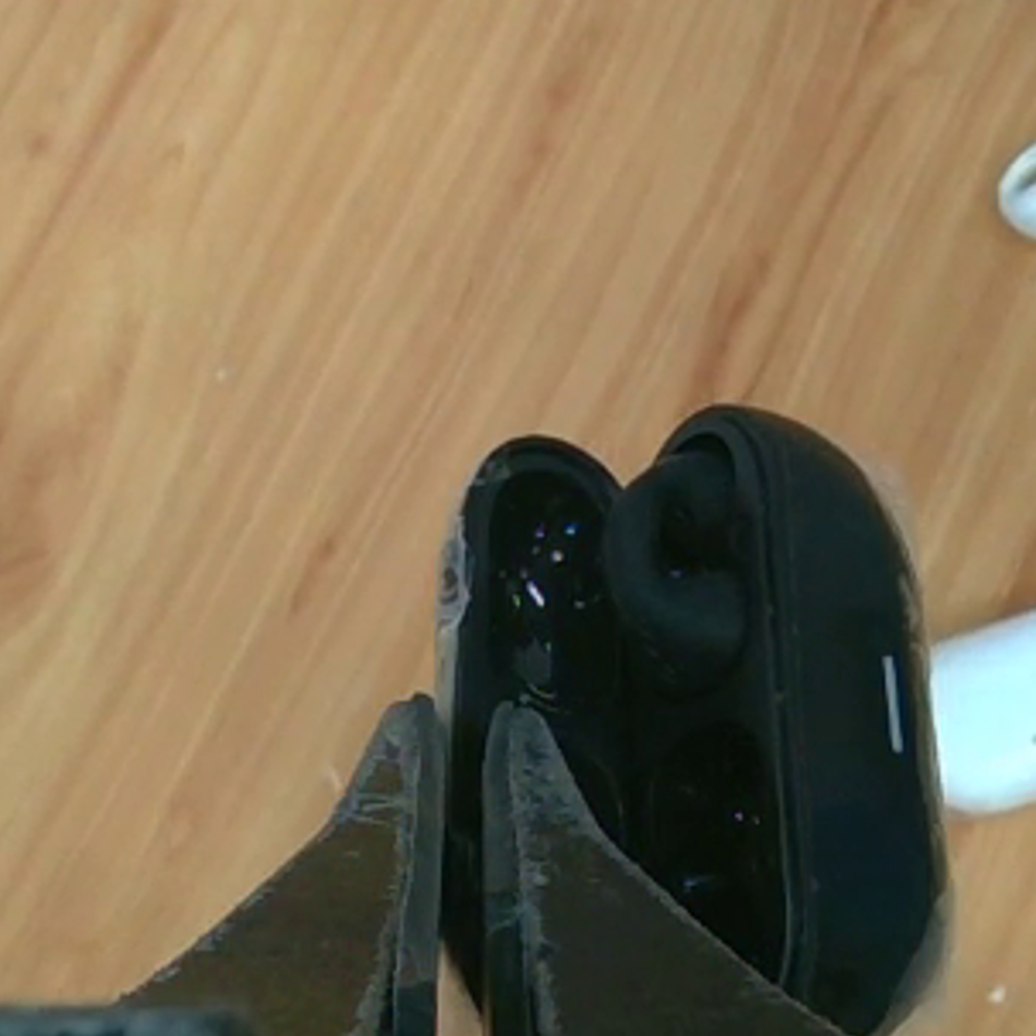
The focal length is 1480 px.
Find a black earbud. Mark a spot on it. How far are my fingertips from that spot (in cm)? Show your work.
Where the fingertips would meet: at (467, 738), depth ≈ 14.9 cm
Black earbud: at (671, 524), depth ≈ 15.2 cm
Ahead = object depth - fingertip depth = 15.2 - 14.9 = 0.3 cm
Right of the fingertips ≈ 2.1 cm
Down from the fingertips ≈ -2.2 cm
Straight-line distance = sqrt(ahead^2 + right^2 + down^2) = sqrt(0.3^2 + 2.1^2 + (-2.2)^2) = 3.1 cm
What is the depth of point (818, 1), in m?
0.40
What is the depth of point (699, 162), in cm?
40.4
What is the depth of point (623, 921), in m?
0.09
